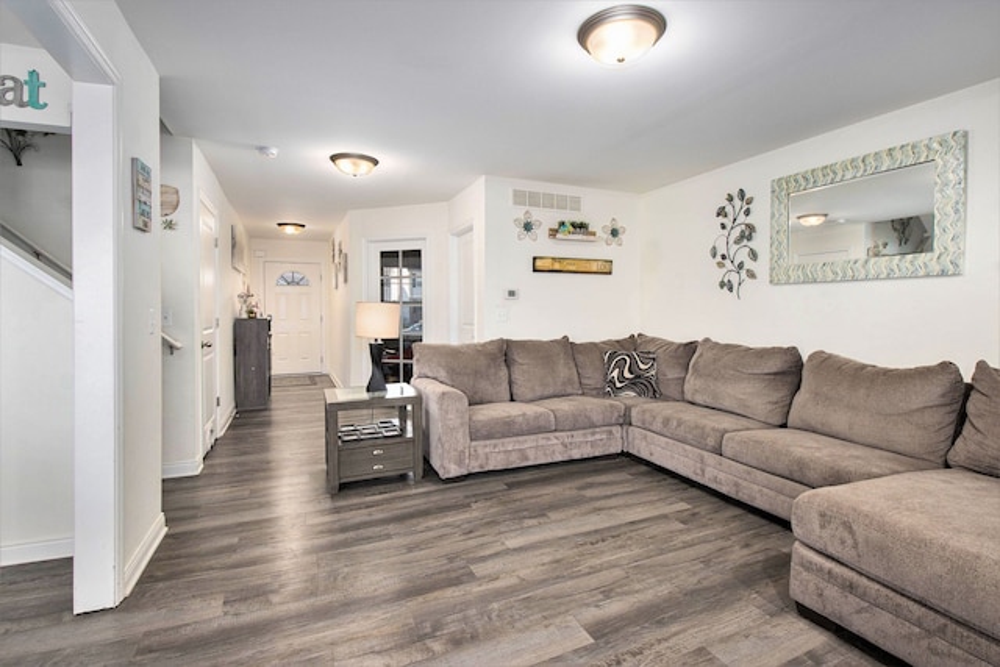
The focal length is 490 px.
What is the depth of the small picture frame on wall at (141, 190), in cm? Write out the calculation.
Opposite edges: (141, 159), (142, 232)
True size: about 33.2 cm
Size in the image = sqrt((142 - 141)^2 + (232 - 159)^2) = 73 px
Depth = focal length * true size / size in the image = 490 * 33.2 / 73 = 222.8 cm
